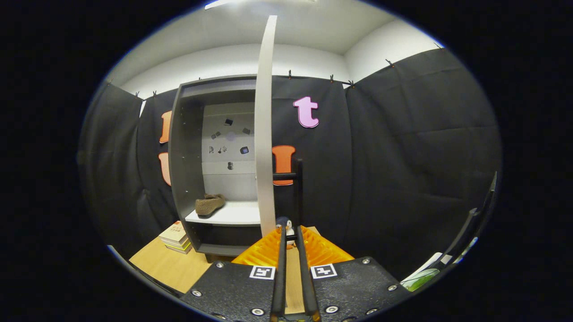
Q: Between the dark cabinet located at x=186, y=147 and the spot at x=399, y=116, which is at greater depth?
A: spot at x=399, y=116
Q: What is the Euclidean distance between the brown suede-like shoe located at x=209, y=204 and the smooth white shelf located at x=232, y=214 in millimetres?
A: 103
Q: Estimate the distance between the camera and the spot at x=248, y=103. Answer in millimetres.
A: 722
